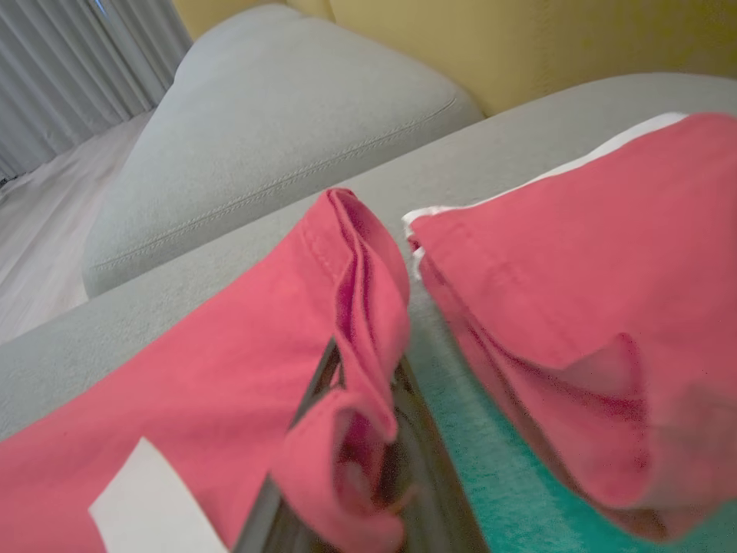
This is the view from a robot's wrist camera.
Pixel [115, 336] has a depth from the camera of 0.24 m.
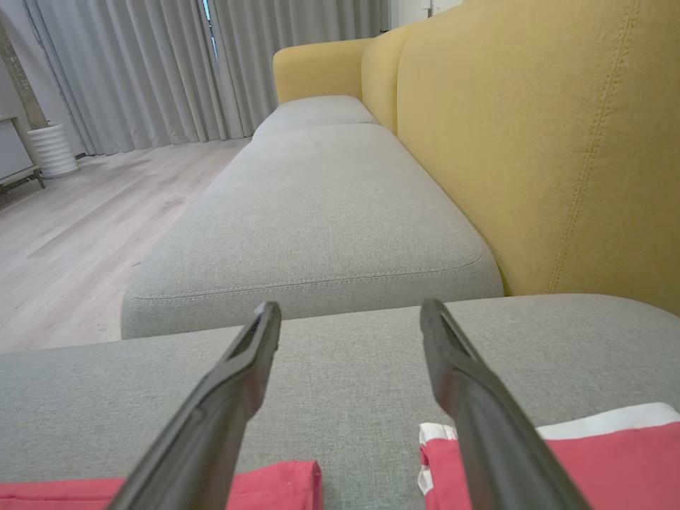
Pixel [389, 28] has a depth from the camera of 3.06 m.
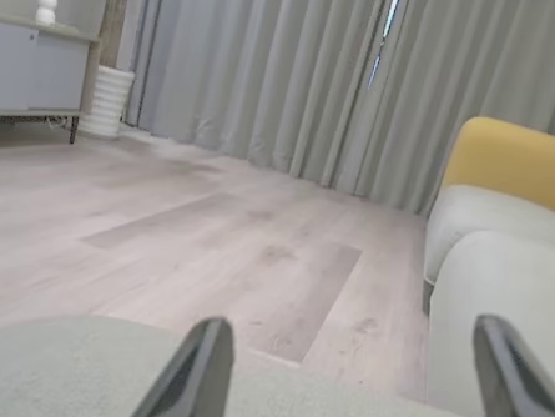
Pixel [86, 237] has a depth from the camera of 1.81 m.
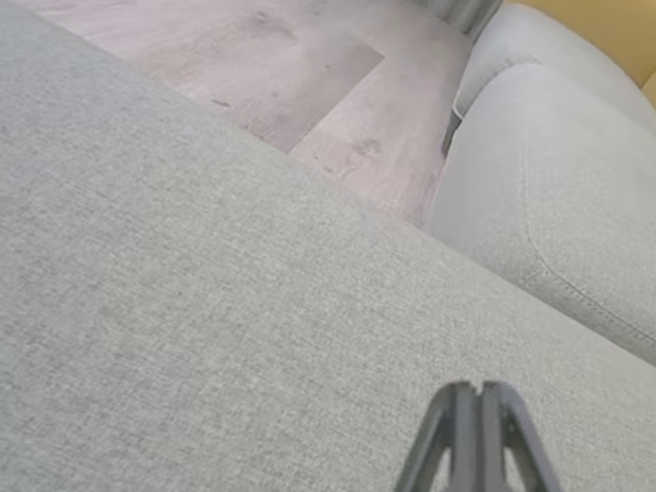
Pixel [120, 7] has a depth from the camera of 1.55 m.
